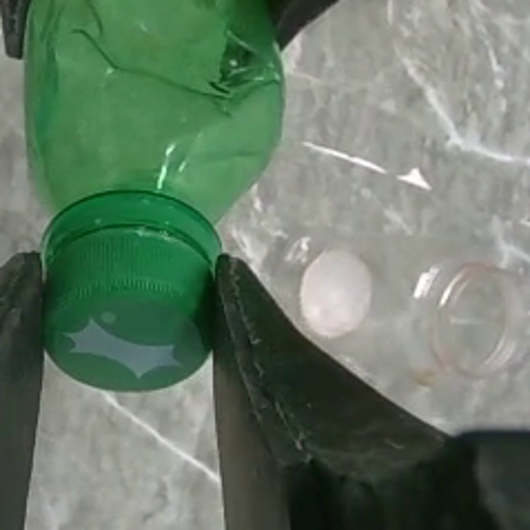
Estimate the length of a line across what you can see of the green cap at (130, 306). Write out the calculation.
Physical span ≈ 3.5 cm
Edge pixels: (130, 191), (130, 391)
Apparent span = 391 - 191 = 200 px
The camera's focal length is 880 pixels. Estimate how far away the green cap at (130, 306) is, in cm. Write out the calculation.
Depth = focal length * physical span / apparent span = 880 * 3.5 / 200 = 15.4 cm
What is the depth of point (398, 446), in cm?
7.2
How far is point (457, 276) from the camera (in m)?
0.388
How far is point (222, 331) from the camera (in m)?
0.127
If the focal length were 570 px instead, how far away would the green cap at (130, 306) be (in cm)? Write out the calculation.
Depth = focal length * physical span / apparent span = 570 * 3.5 / 200 = 10.0 cm
